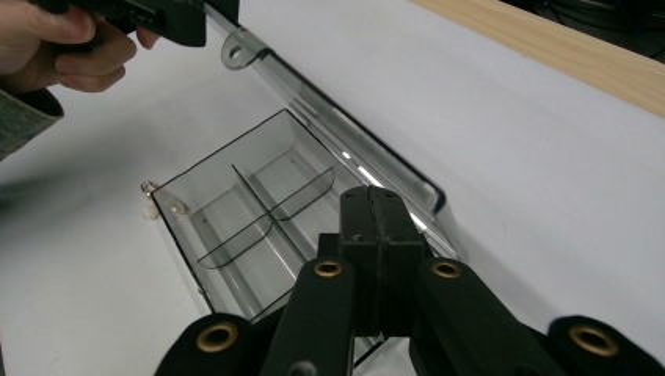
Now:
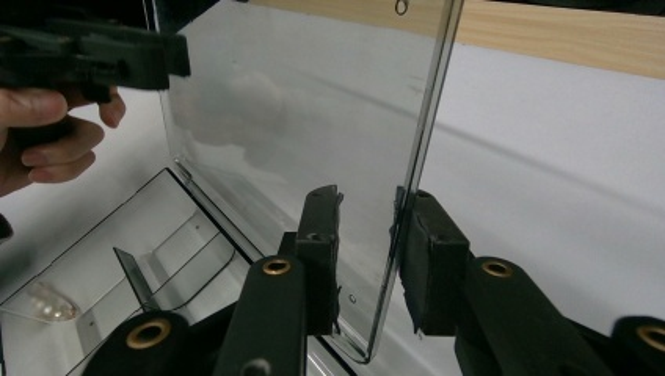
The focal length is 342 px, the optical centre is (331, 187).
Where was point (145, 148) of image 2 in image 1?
[231, 84]
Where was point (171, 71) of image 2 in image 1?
moved
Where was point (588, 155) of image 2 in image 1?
[607, 166]
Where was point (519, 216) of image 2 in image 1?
[552, 199]
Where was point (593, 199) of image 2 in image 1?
[605, 196]
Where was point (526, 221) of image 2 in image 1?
[556, 203]
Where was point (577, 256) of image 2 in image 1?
[588, 230]
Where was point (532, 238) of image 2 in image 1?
[559, 215]
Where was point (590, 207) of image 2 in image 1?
[602, 201]
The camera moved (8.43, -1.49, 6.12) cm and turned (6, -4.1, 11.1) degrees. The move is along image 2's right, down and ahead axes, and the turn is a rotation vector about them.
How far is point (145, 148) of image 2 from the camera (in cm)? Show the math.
Match in image 1: (231, 84)
Lens distortion: small
With the camera's turn undone = (231, 84) rotated by (-6, 4.1, -11.1) degrees = (245, 141)
Shift in x = 245 − 145 = 100 px
Pixels from centre = 245 − 331 = -86 px
Depth = (focal length × move right − pixels from centre × move ahead) ÷ shift = (342 × 8.43 − (-86) × 6.12) ÷ 100 = (2883.06 − (-526.32)) ÷ 100 = 3409.38 ÷ 100 = 34.1 cm
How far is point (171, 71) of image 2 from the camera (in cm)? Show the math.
Match in image 1: it moved, so can't triangulate
Depth by eye ≈ 20.3 cm
